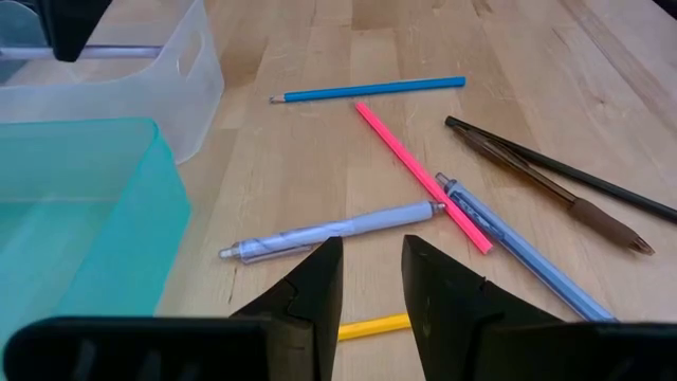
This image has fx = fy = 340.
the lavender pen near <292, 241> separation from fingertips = 10 cm
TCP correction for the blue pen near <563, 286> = 10 cm to the right, 5 cm down
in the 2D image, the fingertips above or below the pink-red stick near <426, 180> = below
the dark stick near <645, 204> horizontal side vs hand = right
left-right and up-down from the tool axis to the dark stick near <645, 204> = 17 cm to the right, 2 cm down
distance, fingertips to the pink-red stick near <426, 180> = 13 cm
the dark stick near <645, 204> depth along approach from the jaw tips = 10 cm
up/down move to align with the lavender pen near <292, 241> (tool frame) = 4 cm down
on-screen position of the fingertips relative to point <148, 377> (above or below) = above
